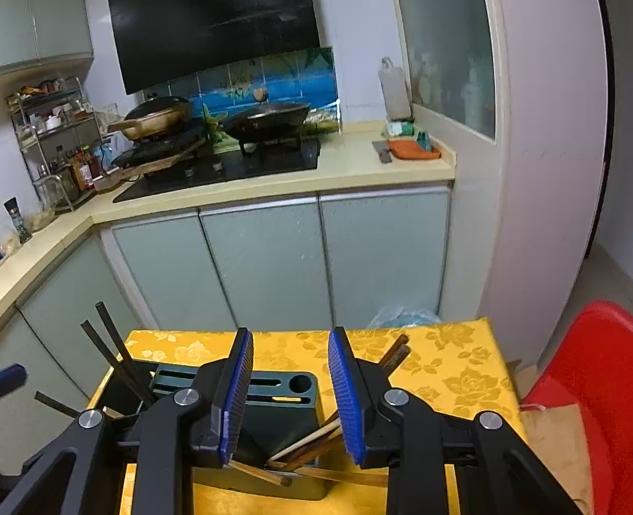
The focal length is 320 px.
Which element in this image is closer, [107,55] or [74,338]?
[74,338]

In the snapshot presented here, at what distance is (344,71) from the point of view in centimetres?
114.6

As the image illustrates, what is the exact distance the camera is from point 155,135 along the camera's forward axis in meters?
0.98

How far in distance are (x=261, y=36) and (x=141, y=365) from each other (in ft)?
3.81

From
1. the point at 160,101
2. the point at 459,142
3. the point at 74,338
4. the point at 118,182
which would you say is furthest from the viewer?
the point at 118,182

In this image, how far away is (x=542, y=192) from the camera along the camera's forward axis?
1.787 feet

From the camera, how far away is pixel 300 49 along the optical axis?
3.265 ft

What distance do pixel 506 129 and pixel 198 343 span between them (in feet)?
2.27

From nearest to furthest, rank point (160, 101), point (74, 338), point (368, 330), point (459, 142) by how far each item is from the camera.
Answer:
1. point (368, 330)
2. point (459, 142)
3. point (74, 338)
4. point (160, 101)

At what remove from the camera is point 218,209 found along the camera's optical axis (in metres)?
0.90

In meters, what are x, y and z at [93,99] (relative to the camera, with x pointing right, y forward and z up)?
(-1.094, 1.152, 0.805)

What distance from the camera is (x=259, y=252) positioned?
97.6 centimetres

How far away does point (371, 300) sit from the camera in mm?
1064

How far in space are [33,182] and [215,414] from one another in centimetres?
148.9

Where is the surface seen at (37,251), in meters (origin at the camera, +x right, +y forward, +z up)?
(-0.884, 0.726, 0.023)

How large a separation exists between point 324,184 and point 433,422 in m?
0.81

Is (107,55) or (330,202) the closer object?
(330,202)

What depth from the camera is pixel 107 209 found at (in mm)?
917

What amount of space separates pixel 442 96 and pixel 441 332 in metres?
0.72

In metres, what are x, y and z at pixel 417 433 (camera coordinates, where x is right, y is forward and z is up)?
(0.025, 0.066, -0.042)

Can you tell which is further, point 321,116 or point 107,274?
point 321,116

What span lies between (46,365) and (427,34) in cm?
156.7

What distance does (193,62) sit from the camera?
1.01 m
